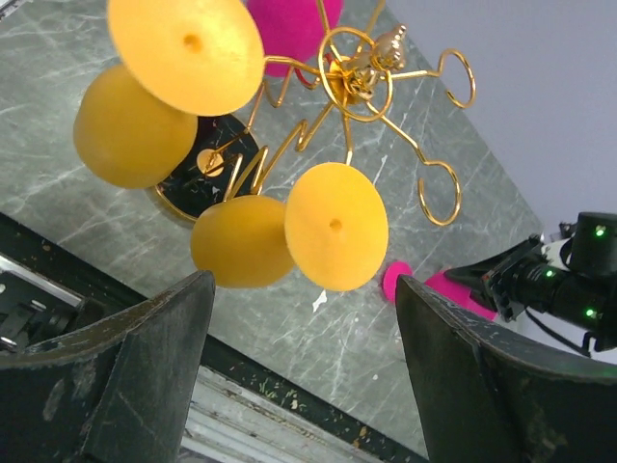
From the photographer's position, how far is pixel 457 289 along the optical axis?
21.10 inches

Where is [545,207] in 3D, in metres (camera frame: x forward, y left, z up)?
(1.006, -0.639, 0.070)

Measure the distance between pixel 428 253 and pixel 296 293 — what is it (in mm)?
324

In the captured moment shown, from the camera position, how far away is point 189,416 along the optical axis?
1.492 ft

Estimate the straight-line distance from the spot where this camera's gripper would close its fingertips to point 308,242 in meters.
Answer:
0.060

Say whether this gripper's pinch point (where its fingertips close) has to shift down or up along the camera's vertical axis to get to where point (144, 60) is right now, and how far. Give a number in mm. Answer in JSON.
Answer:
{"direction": "up", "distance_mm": 95}

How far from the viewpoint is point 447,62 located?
2.607ft

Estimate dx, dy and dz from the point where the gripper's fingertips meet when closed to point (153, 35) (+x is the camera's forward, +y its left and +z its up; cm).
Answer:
(1.7, 7.0, 10.7)

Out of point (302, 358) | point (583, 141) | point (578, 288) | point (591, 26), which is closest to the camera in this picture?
point (578, 288)

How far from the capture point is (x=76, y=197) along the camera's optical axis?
0.407 metres

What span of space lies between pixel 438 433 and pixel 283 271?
202 mm

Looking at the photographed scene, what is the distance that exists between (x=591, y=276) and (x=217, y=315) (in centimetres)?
42.6

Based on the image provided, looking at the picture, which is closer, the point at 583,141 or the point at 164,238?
the point at 164,238

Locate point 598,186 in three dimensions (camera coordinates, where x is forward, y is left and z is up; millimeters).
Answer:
(870, -678, 110)

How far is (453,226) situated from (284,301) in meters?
0.450

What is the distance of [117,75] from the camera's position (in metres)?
0.232

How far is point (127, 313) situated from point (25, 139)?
1.280 feet

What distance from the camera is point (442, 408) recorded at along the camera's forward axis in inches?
3.75

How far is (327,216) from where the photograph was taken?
0.712 feet

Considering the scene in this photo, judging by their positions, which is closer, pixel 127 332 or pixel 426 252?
pixel 127 332

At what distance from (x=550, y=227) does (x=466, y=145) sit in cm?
41.4

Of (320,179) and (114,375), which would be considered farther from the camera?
(320,179)

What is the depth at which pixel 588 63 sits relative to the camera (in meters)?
0.667

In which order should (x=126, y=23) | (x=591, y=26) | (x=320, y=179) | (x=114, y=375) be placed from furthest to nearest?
(x=591, y=26) > (x=320, y=179) > (x=126, y=23) > (x=114, y=375)

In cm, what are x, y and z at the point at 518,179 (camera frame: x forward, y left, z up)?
(97.2, -54.7, 14.0)

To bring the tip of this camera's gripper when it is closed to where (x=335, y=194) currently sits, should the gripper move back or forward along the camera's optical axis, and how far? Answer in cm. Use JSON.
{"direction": "forward", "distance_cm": 7.1}

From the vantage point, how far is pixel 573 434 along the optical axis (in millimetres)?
52
